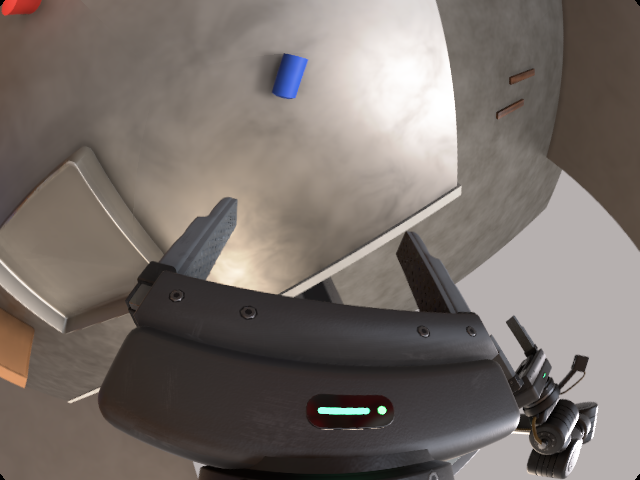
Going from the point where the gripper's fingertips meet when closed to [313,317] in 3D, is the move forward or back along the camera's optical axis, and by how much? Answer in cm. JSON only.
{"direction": "back", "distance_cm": 9.1}

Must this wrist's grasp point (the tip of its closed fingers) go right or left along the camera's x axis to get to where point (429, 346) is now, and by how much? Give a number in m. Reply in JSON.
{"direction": "right", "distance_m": 0.030}

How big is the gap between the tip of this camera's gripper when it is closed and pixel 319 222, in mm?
145

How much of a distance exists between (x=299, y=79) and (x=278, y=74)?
0.055ft

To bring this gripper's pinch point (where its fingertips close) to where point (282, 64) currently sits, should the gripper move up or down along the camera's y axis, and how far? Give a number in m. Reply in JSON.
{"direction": "up", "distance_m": 0.124}

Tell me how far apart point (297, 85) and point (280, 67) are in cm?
2.0

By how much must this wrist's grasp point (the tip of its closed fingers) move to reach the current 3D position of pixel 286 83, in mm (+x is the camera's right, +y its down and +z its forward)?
(-26, -110, -1)

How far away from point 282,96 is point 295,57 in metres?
0.033

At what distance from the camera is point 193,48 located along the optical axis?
11.9cm

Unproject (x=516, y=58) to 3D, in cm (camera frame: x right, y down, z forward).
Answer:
(140.4, -129.7, 92.4)

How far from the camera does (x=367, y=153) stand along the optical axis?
0.247 m

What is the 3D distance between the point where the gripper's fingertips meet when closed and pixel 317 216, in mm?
137

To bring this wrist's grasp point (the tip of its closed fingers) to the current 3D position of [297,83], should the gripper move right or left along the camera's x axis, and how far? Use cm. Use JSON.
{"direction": "left", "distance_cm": 1.9}

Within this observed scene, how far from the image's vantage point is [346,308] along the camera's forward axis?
0.066 m

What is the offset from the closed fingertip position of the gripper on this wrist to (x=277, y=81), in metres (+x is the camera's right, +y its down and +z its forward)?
(-0.034, -0.113, 0.000)

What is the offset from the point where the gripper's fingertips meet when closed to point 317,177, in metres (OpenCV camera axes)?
(-0.004, -0.058, 0.096)

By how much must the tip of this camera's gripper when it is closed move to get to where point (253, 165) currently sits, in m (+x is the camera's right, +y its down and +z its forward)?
(-0.064, -0.062, 0.060)

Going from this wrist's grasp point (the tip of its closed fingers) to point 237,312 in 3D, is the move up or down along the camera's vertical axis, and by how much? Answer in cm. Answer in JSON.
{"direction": "down", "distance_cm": 2.7}

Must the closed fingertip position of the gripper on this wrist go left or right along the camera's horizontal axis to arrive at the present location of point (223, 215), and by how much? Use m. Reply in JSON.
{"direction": "left", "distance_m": 0.053}

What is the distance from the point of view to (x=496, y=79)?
1.038 m
